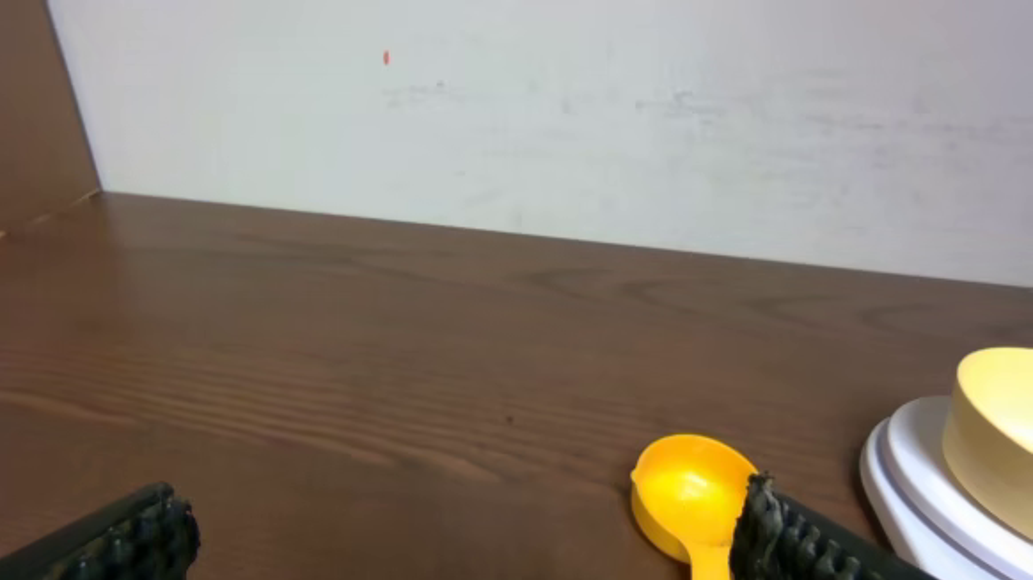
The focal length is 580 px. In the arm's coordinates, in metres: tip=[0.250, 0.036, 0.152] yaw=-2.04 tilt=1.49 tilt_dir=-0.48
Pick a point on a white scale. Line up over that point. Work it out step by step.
White scale: pixel (948, 534)
Spot straight below the gripper: below the picture
Gap right in the picture ~ 0.231 m
Gap up in the picture ~ 0.113 m
Picture right, in the arm's axes = (cos(yaw), sin(yaw)) = (cos(-2.04), sin(-2.04)) = (-0.452, -0.892)
Picture up, in the arm's axes = (-sin(yaw), cos(yaw)) = (0.892, -0.452)
Move = gap right * picture right + gap up * picture up = 0.231 * (-0.452, -0.892) + 0.113 * (0.892, -0.452) = (-0.004, -0.257) m
Goal = tip + move = (0.250, 0.036) + (-0.004, -0.257) = (0.246, -0.221) m
Distance to move = sqrt((-0.004)**2 + (-0.257)**2) = 0.257 m
Lined up to begin with (within 0.02 m)? 0.257 >= 0.02, so no
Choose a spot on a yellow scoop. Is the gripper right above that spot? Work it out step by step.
Yellow scoop: pixel (691, 472)
Spot straight below the gripper: below the picture
Gap right in the picture ~ 0.134 m
Gap up in the picture ~ 0.171 m
Picture right, in the arm's axes = (cos(yaw), sin(yaw)) = (cos(-2.04), sin(-2.04)) = (-0.452, -0.892)
Picture up, in the arm's axes = (-sin(yaw), cos(yaw)) = (0.892, -0.452)
Move = gap right * picture right + gap up * picture up = 0.134 * (-0.452, -0.892) + 0.171 * (0.892, -0.452) = (0.092, -0.197) m
Goal = tip + move = (0.250, 0.036) + (0.092, -0.197) = (0.342, -0.161) m
Distance to move = sqrt(0.092**2 + (-0.197)**2) = 0.217 m
Lined up (within 0.02 m)? 0.217 >= 0.02, so no
